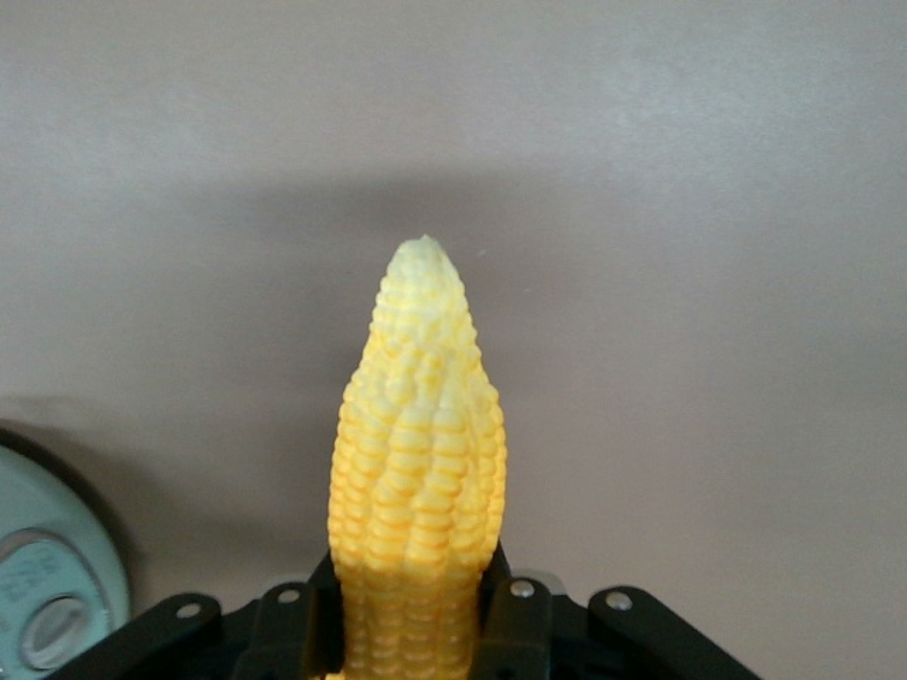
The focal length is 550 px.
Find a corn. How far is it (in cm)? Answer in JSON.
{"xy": [420, 449], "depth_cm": 11.6}
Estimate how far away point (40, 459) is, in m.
0.408
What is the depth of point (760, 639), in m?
0.365
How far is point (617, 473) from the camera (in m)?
0.342
